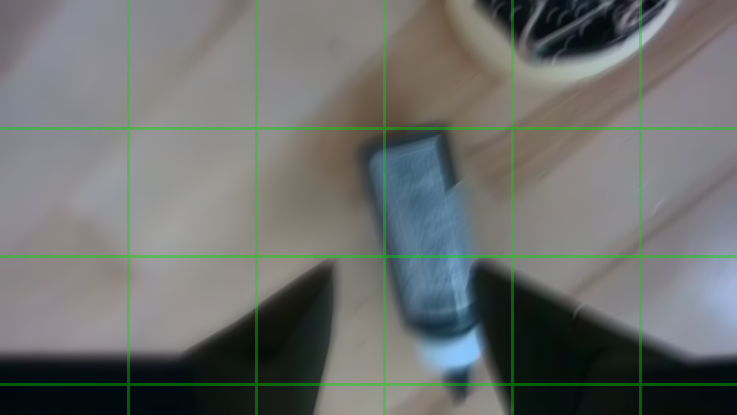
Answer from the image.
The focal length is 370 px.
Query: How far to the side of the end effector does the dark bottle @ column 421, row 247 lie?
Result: 7 mm to the right
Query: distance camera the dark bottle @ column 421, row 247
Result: Around 132 mm
